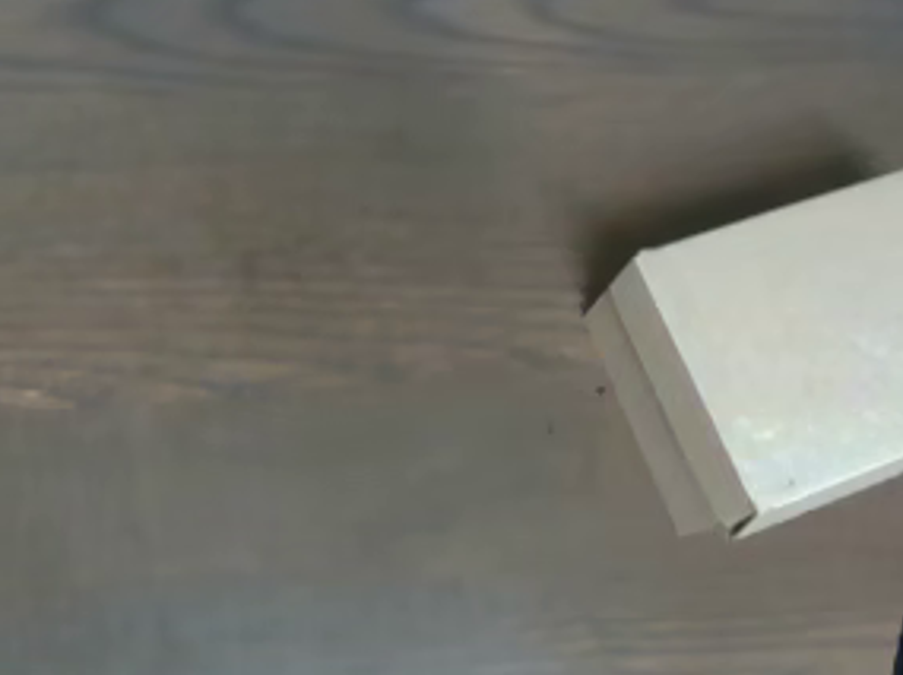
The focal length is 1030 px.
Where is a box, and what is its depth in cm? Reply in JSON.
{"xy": [828, 343], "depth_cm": 50.9}
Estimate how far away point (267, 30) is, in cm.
66.6
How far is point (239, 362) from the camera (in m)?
0.578
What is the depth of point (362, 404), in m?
0.578
